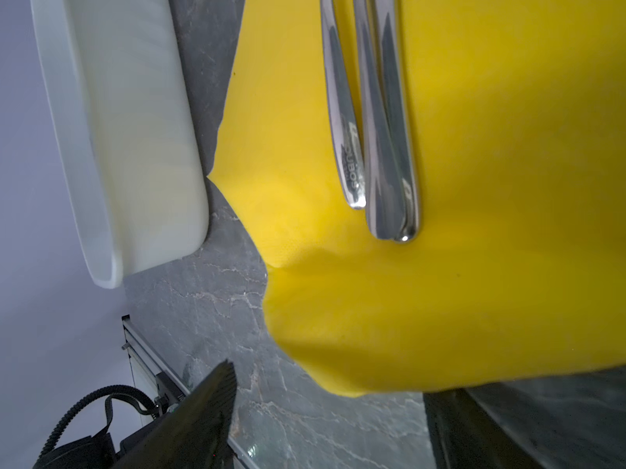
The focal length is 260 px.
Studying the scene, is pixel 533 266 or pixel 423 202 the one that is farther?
pixel 423 202

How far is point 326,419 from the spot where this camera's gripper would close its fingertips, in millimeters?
79

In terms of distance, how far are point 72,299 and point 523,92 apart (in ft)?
2.20

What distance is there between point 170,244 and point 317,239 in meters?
0.12

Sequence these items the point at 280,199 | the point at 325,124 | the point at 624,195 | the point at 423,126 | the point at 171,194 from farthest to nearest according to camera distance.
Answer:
the point at 171,194
the point at 280,199
the point at 325,124
the point at 423,126
the point at 624,195

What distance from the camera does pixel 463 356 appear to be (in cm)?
8.3

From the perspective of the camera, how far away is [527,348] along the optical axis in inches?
2.89

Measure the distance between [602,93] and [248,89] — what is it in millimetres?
148

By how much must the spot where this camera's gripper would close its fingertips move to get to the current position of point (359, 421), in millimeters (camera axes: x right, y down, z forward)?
(19, 42, 41)

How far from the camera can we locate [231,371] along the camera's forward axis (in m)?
0.10

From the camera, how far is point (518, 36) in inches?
2.60

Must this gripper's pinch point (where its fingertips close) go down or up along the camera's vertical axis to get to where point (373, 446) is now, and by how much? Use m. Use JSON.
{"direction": "down", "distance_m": 0.051}

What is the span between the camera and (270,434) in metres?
0.21

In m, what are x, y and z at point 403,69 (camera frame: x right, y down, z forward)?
(0.032, -0.054, 0.089)

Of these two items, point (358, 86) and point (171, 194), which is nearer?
point (358, 86)

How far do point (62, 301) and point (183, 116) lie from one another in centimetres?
49.4

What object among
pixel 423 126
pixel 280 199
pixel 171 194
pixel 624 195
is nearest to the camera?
pixel 624 195

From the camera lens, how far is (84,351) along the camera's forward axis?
533 millimetres

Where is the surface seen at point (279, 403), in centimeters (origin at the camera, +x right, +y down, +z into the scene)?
(-2.2, 11.0, 18.9)

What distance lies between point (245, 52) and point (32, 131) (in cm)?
48.9

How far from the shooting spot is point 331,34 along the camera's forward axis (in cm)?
9.9

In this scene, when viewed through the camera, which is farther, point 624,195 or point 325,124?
point 325,124

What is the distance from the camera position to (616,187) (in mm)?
59

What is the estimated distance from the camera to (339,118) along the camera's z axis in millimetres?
106

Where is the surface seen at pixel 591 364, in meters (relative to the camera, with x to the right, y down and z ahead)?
(0.073, 0.032, 0.066)

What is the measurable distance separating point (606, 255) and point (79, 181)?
1.201 feet

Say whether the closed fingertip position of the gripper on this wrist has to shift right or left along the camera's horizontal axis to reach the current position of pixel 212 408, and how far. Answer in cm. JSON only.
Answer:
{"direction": "left", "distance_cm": 3.7}
